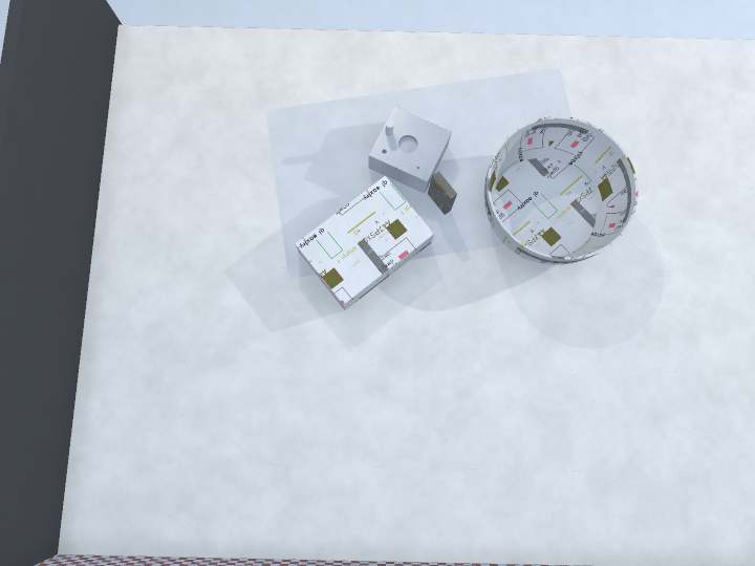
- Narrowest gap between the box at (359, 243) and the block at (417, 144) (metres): 0.023
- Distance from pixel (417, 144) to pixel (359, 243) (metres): 0.214
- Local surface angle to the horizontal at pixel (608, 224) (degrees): 73
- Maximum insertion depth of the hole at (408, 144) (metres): 0.009
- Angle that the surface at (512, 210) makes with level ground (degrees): 0
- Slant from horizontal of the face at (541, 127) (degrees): 87
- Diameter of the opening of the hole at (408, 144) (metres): 0.035
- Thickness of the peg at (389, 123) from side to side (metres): 0.014
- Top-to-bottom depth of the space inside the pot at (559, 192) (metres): 0.113
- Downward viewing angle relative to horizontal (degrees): 79
